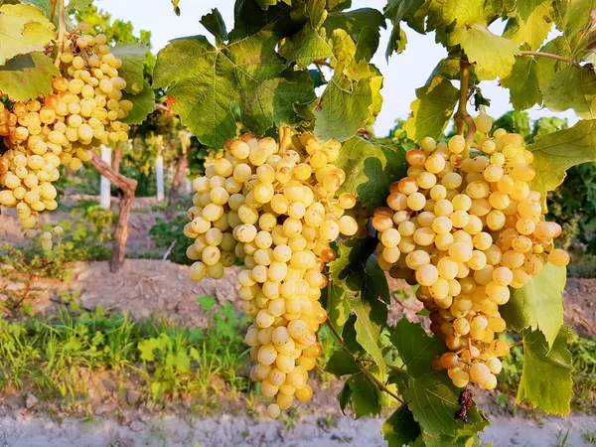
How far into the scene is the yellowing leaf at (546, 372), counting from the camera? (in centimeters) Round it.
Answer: about 85cm
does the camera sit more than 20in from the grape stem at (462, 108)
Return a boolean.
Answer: true
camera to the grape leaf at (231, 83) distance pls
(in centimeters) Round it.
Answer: about 75cm
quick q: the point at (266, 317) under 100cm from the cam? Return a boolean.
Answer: true
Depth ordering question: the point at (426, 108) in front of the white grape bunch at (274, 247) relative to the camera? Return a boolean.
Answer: false
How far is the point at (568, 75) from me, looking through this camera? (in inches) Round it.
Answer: about 30in
